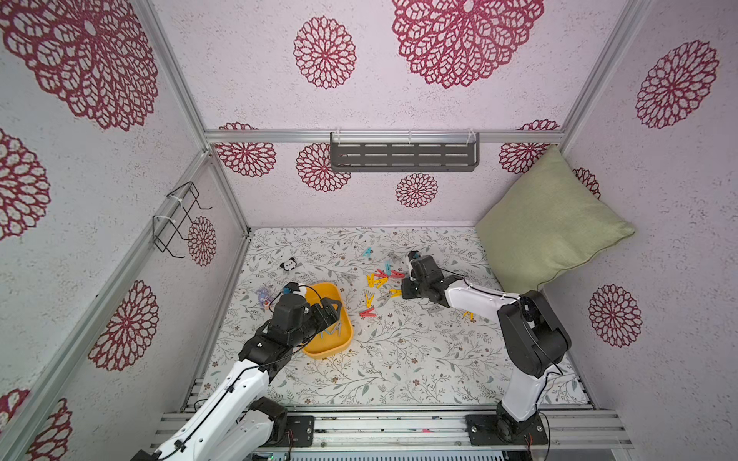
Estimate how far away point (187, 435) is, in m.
0.430
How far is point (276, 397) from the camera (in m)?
0.815
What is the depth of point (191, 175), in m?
0.876
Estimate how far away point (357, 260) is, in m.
1.134
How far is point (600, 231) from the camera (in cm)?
75.4
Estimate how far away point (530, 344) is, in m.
0.494
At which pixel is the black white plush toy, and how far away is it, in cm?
(288, 265), 108.9 cm
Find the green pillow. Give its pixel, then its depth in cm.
(551, 221), 86.5 cm
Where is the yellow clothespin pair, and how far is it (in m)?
(372, 281), 1.051 m
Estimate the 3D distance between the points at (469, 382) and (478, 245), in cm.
56.4
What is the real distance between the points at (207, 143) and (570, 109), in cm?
117.5
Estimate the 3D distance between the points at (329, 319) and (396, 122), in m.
0.665
